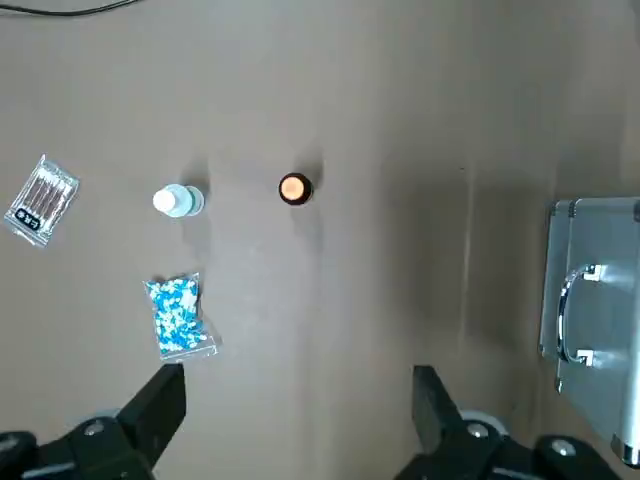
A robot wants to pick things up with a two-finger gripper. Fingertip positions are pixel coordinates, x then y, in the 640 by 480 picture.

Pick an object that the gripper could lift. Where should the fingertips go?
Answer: [[177, 177], [177, 222]]

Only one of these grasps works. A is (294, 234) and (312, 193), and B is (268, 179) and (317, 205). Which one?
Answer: B

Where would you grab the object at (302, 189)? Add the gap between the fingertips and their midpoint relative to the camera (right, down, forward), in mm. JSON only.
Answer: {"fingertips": [[287, 209], [305, 168]], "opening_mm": 61, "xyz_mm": [-34, -77, 530]}

